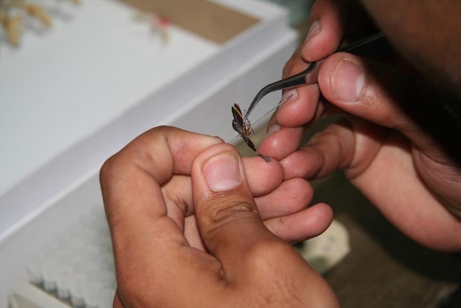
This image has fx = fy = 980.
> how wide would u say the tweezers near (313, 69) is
0.9 cm
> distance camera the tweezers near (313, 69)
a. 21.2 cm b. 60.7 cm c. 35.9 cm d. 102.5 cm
c.
